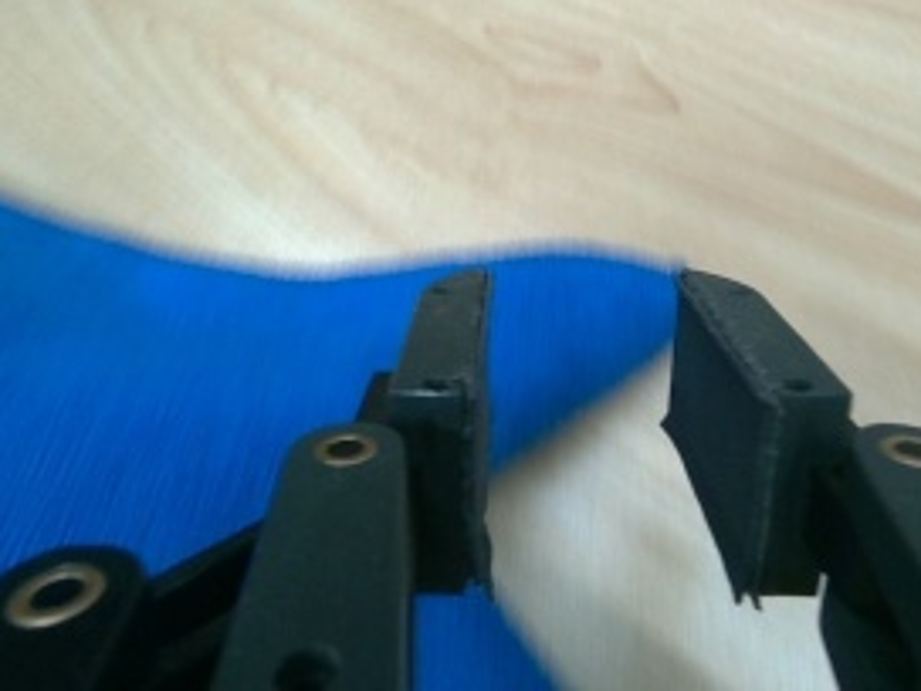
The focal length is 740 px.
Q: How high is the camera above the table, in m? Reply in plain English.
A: The camera is at 0.149 m.
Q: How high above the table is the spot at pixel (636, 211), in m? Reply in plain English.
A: It's 0.000 m up.
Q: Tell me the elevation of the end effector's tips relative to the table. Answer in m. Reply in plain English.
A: I'd estimate 0.047 m.
